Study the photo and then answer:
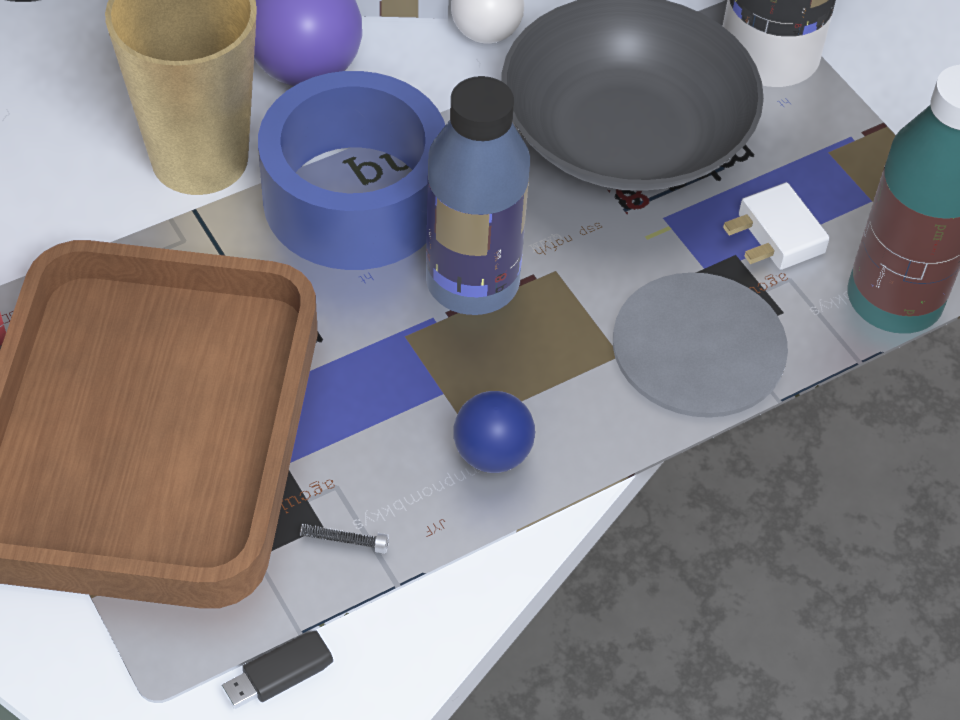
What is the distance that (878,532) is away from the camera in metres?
1.939

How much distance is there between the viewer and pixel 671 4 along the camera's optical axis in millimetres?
1053

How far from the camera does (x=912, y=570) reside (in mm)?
1913

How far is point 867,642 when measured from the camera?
186.2cm

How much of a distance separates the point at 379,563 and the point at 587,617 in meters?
1.019

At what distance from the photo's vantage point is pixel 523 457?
889 mm

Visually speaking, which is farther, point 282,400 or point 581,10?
point 581,10

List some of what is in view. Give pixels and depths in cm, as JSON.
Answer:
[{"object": "bottle", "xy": [476, 200], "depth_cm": 89.0}, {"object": "ball", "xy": [494, 431], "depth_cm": 87.7}]

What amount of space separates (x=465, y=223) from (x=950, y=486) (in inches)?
47.40

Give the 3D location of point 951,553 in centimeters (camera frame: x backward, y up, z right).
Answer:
(-192.7, -20.2, 49.2)

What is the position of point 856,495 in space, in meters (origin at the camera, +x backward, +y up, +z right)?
(-1.965, -0.144, 0.401)

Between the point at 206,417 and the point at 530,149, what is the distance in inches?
9.82

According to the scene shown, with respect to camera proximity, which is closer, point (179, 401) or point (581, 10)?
point (179, 401)

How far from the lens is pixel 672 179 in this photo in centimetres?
97.5

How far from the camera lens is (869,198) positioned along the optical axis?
102.1cm

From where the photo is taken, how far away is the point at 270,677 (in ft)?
2.720

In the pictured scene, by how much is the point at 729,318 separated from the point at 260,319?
24.4cm

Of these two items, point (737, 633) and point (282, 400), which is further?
point (737, 633)
